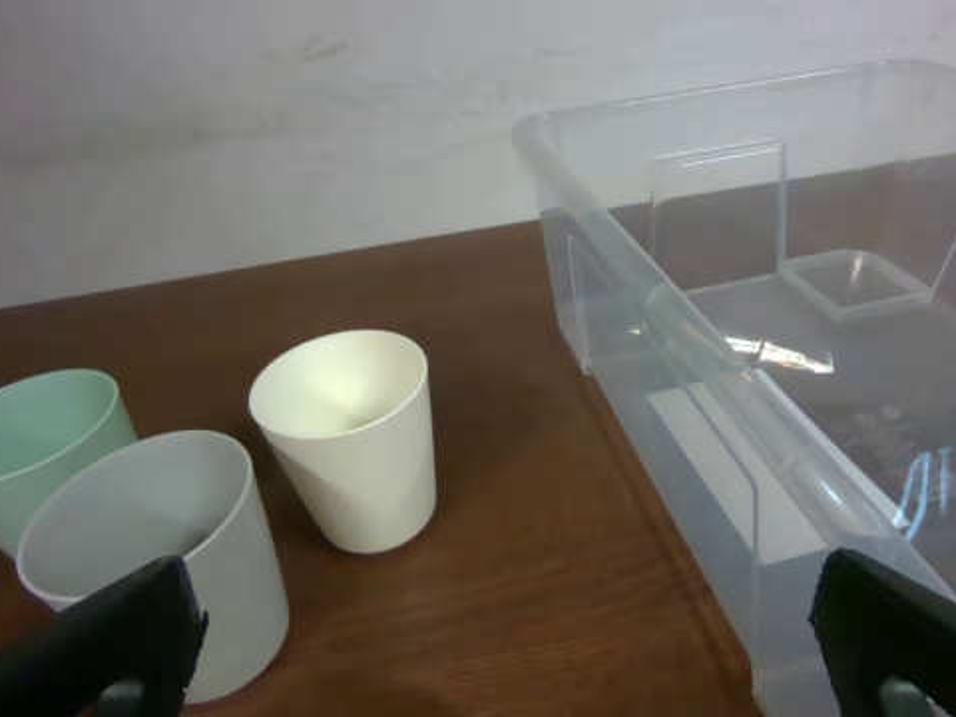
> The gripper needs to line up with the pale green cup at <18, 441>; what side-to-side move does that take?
23.4 cm to the left.
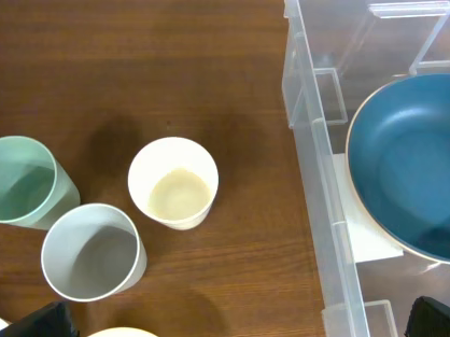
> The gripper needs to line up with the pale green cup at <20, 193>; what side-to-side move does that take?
22.8 cm to the left.
